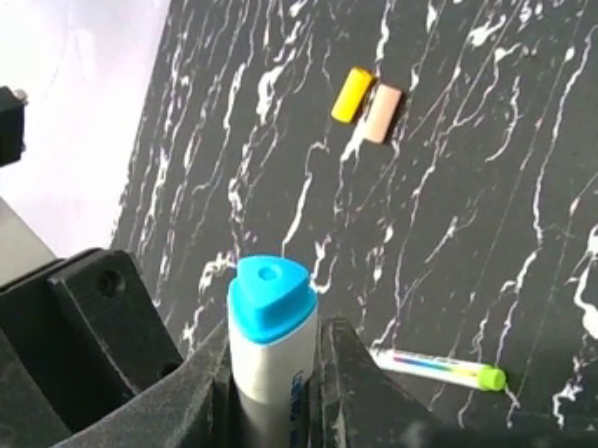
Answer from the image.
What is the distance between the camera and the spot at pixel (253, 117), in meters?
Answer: 0.515m.
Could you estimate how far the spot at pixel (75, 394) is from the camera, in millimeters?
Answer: I'd say 196mm.
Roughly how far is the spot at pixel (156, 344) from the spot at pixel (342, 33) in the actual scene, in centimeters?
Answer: It's about 29.0cm.
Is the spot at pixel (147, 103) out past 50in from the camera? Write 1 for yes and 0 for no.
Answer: 0
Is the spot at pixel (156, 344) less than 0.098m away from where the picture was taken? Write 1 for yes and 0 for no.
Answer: 0
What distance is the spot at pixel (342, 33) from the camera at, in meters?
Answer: Maybe 0.433m.
